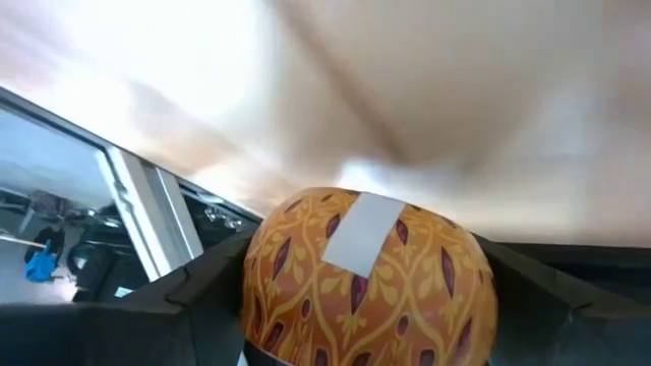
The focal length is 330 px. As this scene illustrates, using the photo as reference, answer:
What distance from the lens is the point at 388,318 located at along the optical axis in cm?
6.2

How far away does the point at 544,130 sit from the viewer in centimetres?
6.9

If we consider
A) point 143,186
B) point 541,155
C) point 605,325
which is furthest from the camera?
point 143,186

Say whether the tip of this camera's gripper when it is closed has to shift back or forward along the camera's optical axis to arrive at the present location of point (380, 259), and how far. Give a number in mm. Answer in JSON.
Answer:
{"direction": "back", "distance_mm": 43}

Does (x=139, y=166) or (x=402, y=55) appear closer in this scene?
(x=402, y=55)

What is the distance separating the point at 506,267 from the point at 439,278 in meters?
0.022

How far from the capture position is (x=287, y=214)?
0.258ft

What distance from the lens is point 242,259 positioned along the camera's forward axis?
0.083 m

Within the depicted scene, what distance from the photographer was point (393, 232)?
0.233 ft

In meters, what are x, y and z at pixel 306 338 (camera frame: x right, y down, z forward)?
(-0.004, 0.029, 0.063)

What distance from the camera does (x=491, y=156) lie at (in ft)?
0.273

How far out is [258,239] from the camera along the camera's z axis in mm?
78

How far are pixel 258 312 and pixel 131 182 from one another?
0.121m

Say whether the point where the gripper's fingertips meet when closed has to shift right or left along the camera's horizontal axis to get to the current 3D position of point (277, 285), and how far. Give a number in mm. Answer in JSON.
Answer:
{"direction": "left", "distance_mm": 21}

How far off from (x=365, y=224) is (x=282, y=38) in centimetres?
4.2

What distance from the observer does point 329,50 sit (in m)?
0.064

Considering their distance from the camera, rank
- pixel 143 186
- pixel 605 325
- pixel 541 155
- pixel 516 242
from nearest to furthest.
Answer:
pixel 605 325 < pixel 541 155 < pixel 516 242 < pixel 143 186

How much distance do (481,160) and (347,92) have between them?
41 millimetres

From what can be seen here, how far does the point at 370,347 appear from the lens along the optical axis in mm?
61

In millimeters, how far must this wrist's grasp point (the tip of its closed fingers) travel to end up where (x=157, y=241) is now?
110

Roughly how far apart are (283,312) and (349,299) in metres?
0.014

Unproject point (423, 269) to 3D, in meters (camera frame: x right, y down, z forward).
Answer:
(0.020, 0.017, 0.067)

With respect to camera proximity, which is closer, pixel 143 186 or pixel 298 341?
pixel 298 341

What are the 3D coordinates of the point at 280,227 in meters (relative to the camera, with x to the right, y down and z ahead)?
(-0.011, 0.010, 0.076)

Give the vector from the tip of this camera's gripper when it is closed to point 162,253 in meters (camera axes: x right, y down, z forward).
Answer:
(-0.093, 0.016, 0.055)

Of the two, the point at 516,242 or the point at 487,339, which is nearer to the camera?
the point at 487,339
